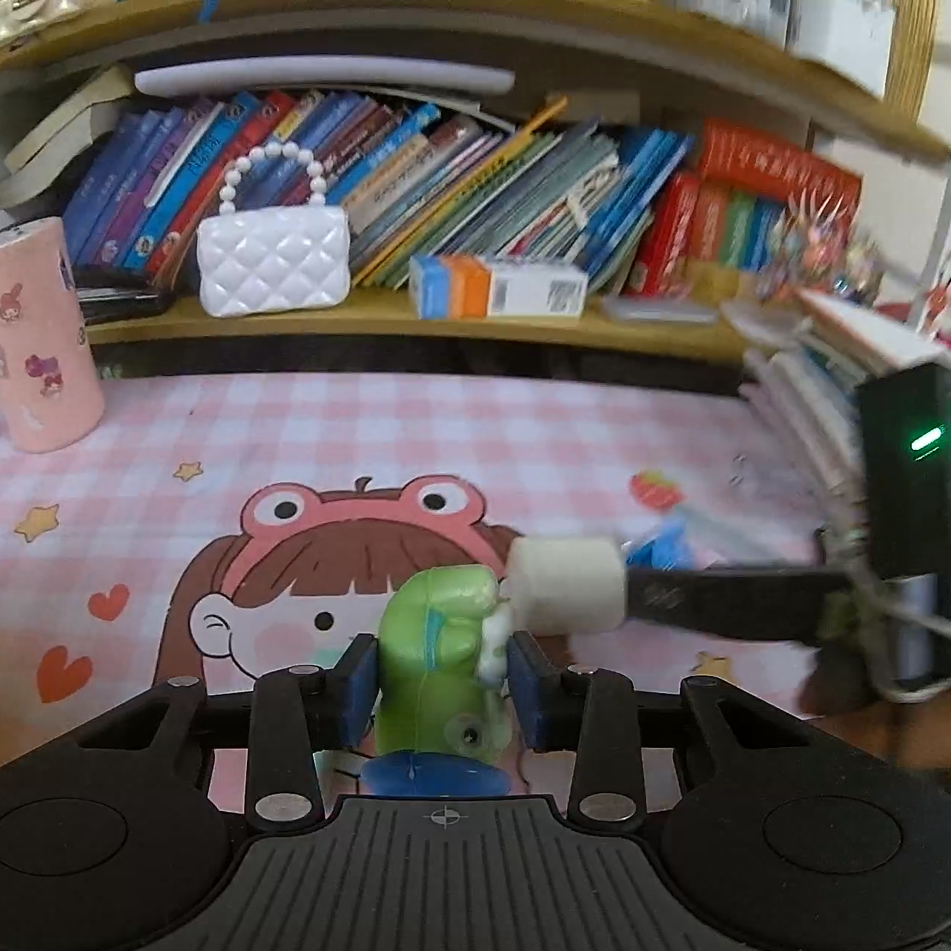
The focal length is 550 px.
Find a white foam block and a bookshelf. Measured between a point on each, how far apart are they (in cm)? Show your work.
White foam block: at (569, 586), depth ≈ 24.8 cm
Bookshelf: at (373, 327), depth ≈ 43.0 cm
Difference across the image ≈ 21.8 cm
Depth difference = 43.0 - 24.8 = 18.2 cm
Straight-line distance = √(difference across the image² + depth difference²) = √(21.8² + 18.2²) = 28.4 cm
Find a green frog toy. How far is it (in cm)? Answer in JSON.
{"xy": [439, 668], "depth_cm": 13.8}
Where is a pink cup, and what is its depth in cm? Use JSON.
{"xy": [35, 342], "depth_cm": 28.7}
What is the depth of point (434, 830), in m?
0.057
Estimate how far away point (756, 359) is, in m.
0.439
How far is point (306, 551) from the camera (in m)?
0.290
